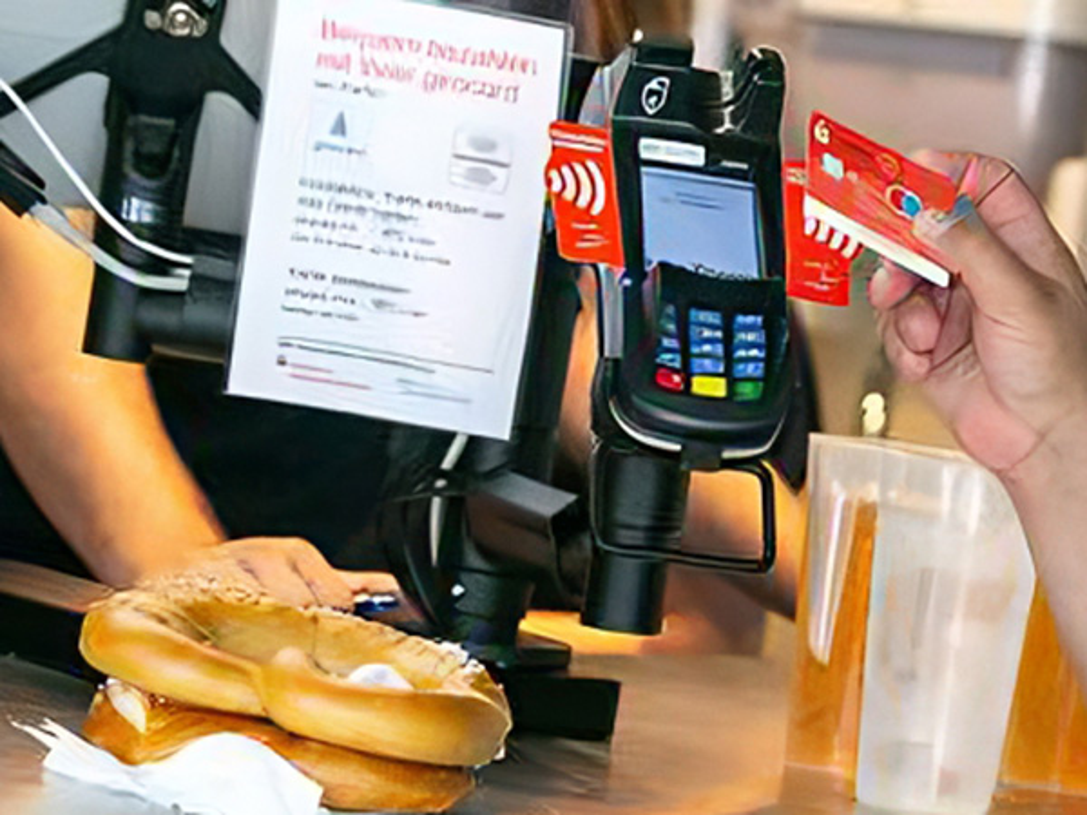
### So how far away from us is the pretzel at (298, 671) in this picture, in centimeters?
about 141.5 cm

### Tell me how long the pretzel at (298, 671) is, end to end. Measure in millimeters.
about 180 mm

